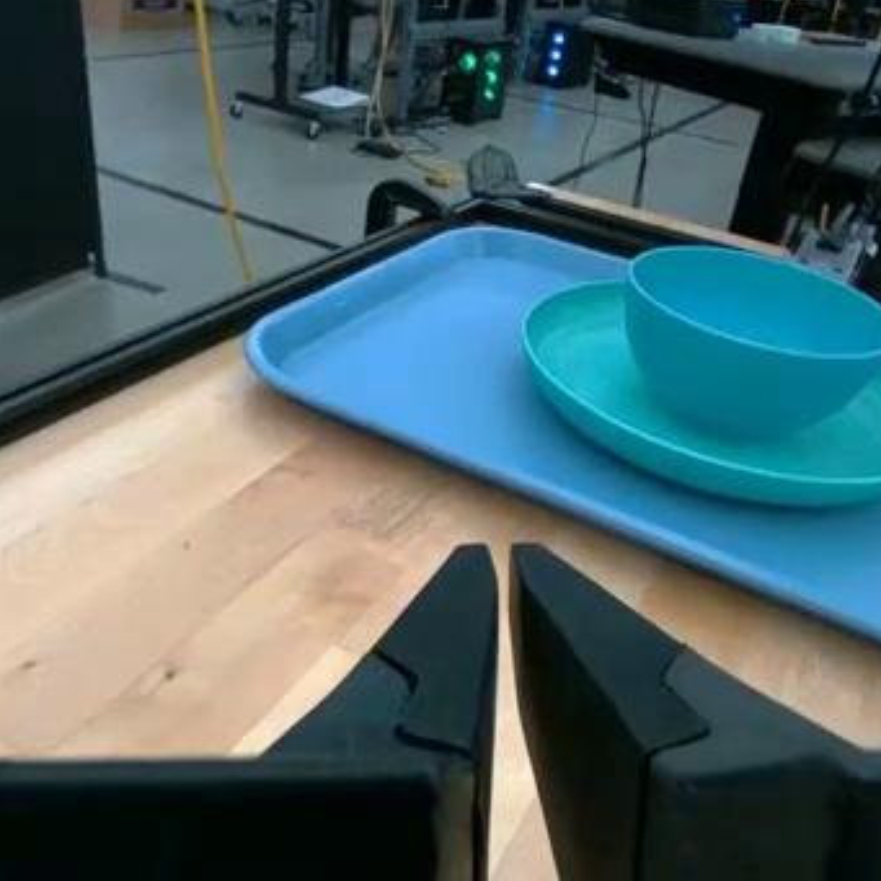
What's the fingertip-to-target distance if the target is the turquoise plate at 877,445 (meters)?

About 0.447 m from the turquoise plate at 877,445.

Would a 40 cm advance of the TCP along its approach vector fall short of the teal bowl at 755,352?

No.

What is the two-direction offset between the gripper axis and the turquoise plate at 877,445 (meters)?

Shift 0.254 m right and 0.119 m down.

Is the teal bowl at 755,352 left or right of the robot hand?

Easy: right.

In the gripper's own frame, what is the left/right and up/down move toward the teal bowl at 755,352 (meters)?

Shift 0.157 m right and 0.052 m down.

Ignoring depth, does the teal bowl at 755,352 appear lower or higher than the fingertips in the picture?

In the picture, the teal bowl at 755,352 appears higher than the fingertips.

